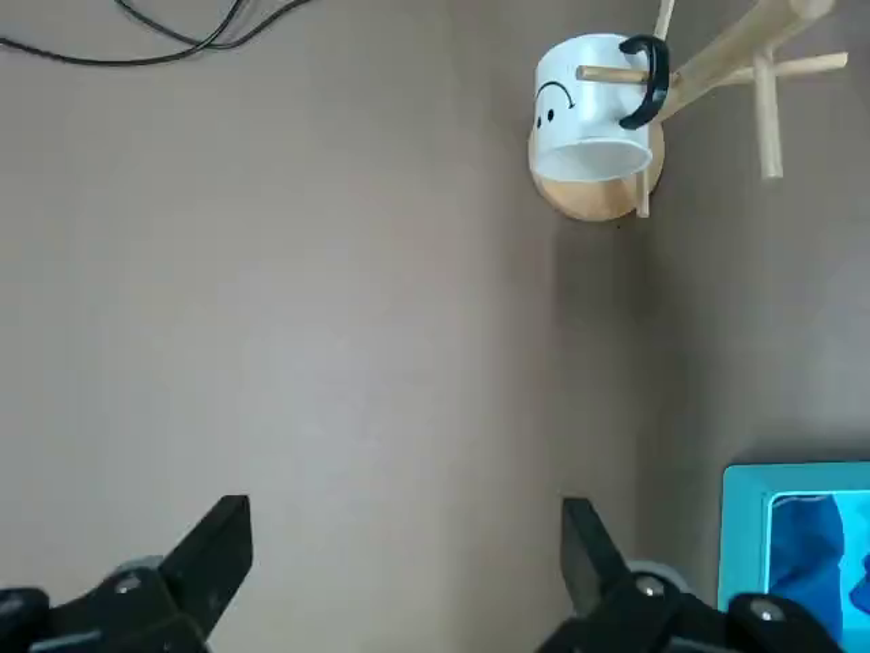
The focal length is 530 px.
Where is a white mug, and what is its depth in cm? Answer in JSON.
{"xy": [590, 128], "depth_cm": 38.2}
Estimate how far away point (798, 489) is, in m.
0.553
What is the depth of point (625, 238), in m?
0.605
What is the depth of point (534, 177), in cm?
59.0
